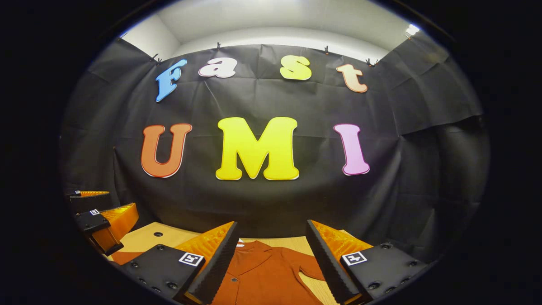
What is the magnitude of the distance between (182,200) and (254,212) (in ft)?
1.164

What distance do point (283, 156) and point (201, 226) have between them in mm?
578

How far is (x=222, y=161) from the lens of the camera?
0.610 m

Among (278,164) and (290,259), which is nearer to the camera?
(290,259)

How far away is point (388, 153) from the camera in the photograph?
660 millimetres

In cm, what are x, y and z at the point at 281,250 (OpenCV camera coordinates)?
(4.2, 44.7, 45.4)

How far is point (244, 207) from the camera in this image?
587 mm

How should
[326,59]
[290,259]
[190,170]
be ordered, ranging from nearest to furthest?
[290,259] < [190,170] < [326,59]

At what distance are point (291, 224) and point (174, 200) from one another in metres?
0.592

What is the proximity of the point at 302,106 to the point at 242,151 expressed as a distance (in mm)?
400

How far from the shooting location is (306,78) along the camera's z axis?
2.498 feet

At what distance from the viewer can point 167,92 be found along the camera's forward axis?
65.2cm

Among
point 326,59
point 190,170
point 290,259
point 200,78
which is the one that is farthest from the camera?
point 326,59

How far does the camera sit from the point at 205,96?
66.6 centimetres

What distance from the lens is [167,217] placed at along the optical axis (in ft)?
1.826

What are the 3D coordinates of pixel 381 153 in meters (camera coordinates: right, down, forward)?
(0.638, -0.002, 0.660)

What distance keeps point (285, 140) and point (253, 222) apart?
45.4 centimetres

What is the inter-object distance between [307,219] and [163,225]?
0.815 metres

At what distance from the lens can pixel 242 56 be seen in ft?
2.446

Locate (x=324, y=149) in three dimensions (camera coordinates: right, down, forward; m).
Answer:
(0.253, -0.020, 0.654)

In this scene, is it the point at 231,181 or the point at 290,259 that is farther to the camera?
the point at 231,181

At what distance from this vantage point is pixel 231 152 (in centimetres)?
61.9
